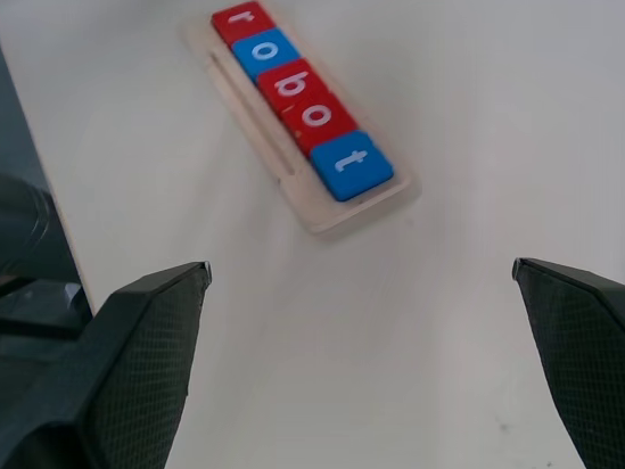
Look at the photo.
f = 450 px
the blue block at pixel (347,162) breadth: 3.4 centimetres.
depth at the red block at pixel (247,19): 29.2 centimetres.
